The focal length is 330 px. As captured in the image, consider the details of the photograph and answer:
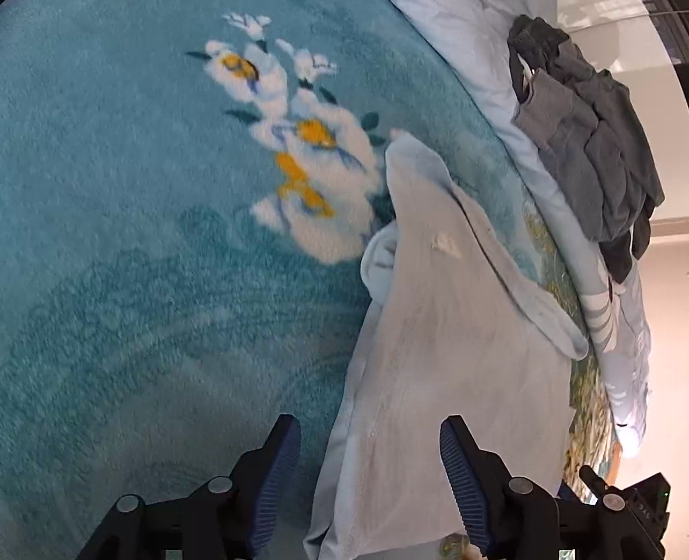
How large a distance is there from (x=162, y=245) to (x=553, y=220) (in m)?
0.414

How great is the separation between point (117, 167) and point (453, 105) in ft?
0.946

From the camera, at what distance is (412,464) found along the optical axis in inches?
6.39

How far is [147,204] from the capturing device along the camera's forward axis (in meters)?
0.123

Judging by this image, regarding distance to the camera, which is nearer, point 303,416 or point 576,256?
point 303,416

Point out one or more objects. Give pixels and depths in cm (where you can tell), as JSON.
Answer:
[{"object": "light blue quilt", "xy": [470, 16]}, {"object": "pale blue garment", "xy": [433, 365], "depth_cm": 18.6}, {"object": "crumpled dark grey garment", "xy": [588, 134], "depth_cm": 32.2}, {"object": "teal flowered blanket", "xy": [95, 225], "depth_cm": 10.7}]

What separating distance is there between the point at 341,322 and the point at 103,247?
0.121 m

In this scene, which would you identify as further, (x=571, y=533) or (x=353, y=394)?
(x=353, y=394)

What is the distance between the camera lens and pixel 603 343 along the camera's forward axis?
425 millimetres

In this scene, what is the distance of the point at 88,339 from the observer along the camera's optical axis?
99 mm

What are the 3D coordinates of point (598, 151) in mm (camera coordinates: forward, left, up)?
(320, -326, 189)

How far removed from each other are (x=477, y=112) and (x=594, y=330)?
386mm

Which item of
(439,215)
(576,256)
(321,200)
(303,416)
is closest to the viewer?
(303,416)

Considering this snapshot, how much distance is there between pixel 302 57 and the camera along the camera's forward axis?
18.6 centimetres

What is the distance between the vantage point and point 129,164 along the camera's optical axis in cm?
11.9

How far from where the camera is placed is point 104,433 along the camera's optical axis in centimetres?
9.3

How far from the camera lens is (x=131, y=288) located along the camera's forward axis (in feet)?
0.373

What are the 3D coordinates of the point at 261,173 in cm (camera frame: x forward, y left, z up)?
(15.8, 4.2, 5.5)
